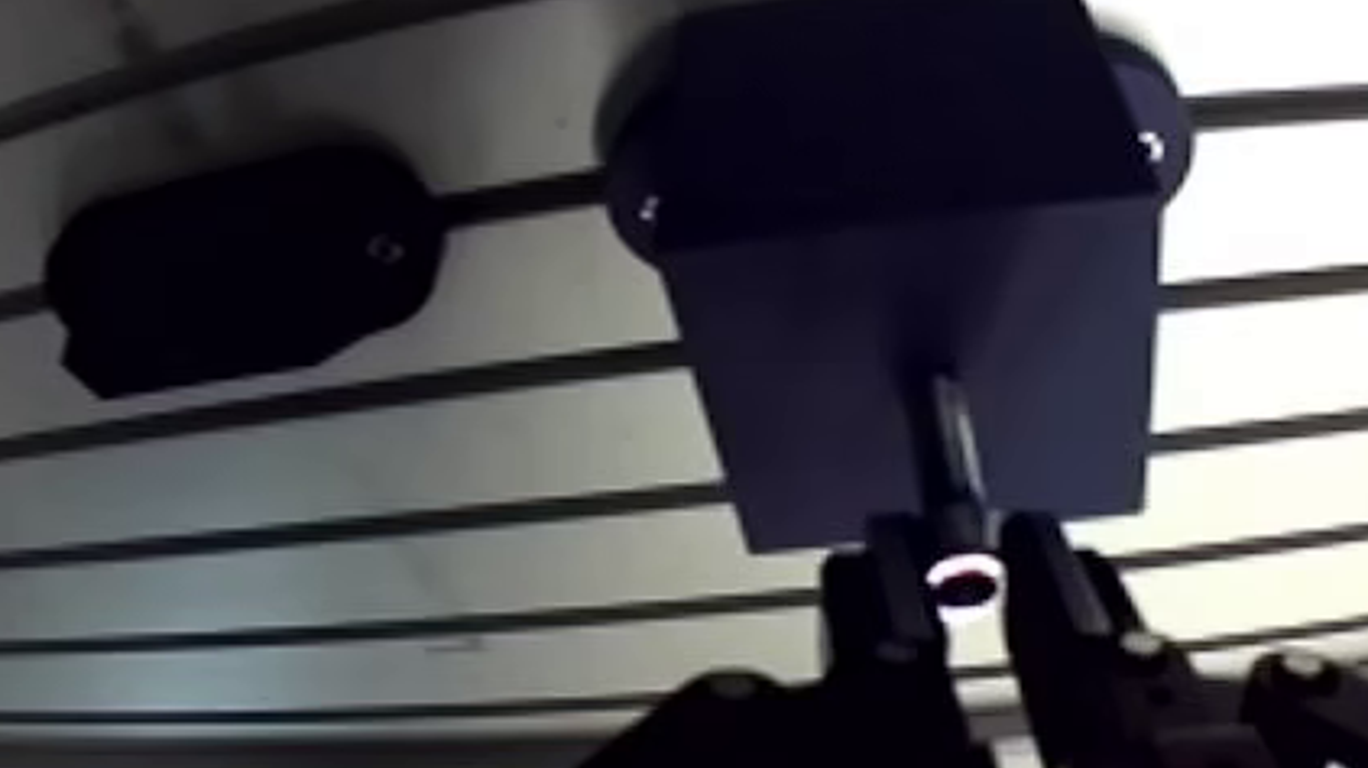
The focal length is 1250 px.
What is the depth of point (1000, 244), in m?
0.178
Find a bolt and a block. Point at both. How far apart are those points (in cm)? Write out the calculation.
Bolt: pixel (954, 442), depth: about 18.5 cm
Block: pixel (883, 173), depth: about 18.0 cm
Gap in the image plane: about 4.1 cm
Depth gap = 18.5 - 18.0 = 0.5 cm
Straight-line distance = sqrt(gap in the image plane^2 + depth gap^2) = sqrt(4.1^2 + 0.5^2) = 4.1 cm
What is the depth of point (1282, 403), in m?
0.297
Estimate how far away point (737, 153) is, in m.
0.190
